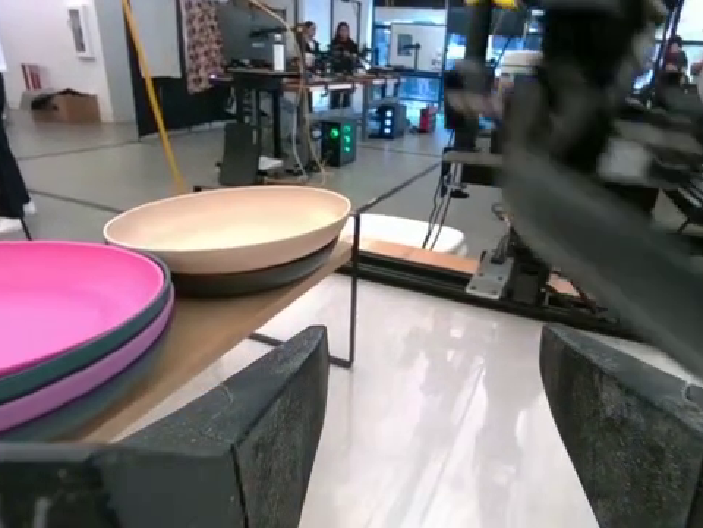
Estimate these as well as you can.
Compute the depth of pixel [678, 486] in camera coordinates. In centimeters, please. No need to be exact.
It's roughly 6 cm from the lens.
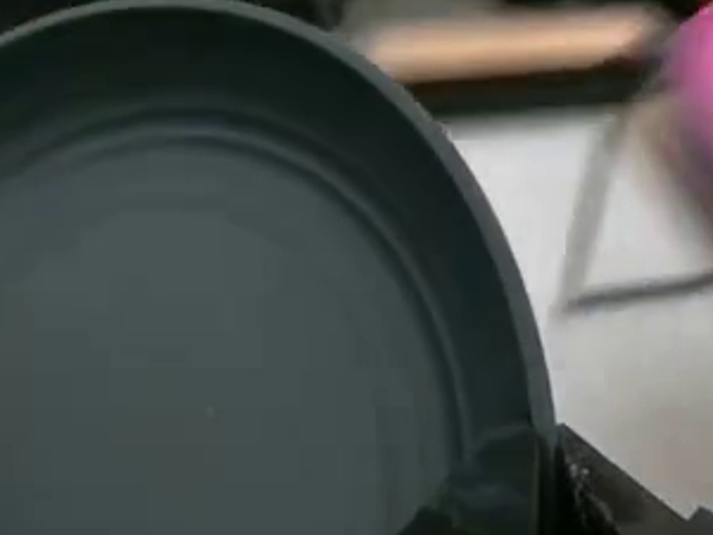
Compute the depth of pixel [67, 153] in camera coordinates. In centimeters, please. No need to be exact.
It's roughly 17 cm from the lens.
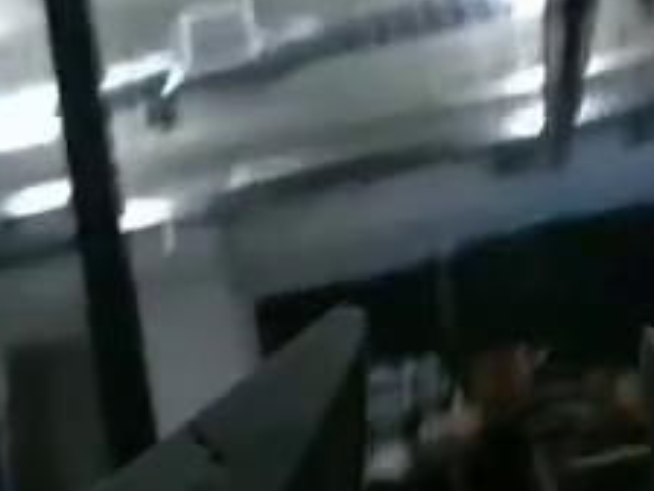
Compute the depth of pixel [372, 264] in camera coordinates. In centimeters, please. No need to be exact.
It's roughly 454 cm from the lens.
